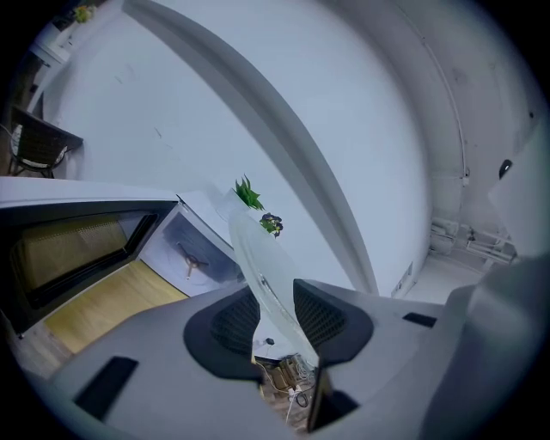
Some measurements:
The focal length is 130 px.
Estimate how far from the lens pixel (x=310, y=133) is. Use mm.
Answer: approximately 487mm
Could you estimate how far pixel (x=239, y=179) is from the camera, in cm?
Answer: approximately 60.4cm
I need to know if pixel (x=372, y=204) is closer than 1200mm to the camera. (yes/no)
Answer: yes
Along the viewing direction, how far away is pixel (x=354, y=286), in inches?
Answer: approximately 43.7in
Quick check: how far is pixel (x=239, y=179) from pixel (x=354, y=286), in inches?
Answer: approximately 55.3in
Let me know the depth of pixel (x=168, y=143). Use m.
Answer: approximately 0.464m
